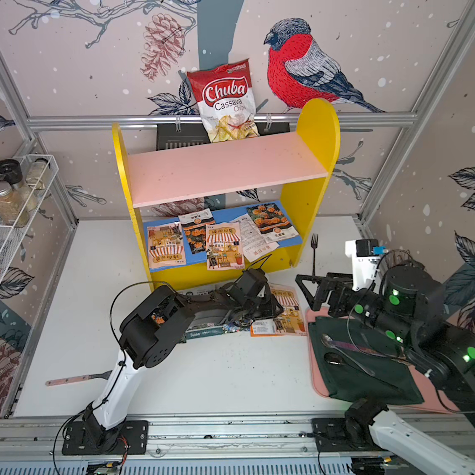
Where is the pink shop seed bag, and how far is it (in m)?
(224, 251), 0.941 m
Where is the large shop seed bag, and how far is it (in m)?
(166, 241), 0.963 m
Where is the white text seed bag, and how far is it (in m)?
(255, 247), 0.947 m
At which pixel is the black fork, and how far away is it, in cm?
(314, 237), 115.7 cm
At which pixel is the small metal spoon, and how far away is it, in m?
(331, 345), 0.883 m
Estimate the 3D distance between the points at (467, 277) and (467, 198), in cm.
20.4
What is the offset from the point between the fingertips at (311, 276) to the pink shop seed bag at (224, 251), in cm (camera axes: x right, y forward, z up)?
-16.0, 30.3, 4.3
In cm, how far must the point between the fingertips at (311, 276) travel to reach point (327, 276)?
4.7
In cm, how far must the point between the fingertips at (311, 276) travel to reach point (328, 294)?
9.1
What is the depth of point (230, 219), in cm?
102.0
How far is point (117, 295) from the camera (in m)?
0.547
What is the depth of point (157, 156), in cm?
81.7
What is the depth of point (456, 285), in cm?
84.0
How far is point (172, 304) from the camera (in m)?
0.592
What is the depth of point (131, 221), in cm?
74.2
